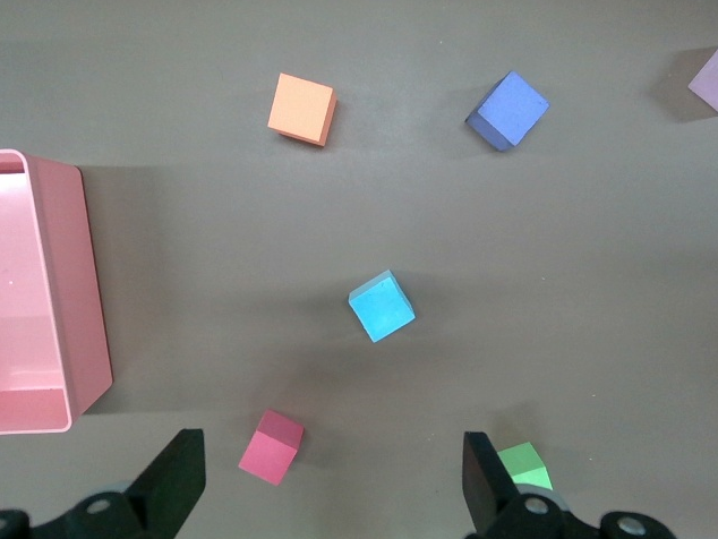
pixel (299, 447) or pixel (426, 62) farther away: pixel (299, 447)
range pixel (487, 155) to pixel (426, 62) (mm): 136
lens-to-pixel (42, 339) distance (mm): 596
3D dist pixel (42, 339) to pixel (271, 516) (mm): 407
pixel (626, 265) depth estimate (mm): 571
range to pixel (271, 516) (mm): 639
measured depth of pixel (487, 155) (mm): 552
pixel (626, 114) observed depth (mm): 541
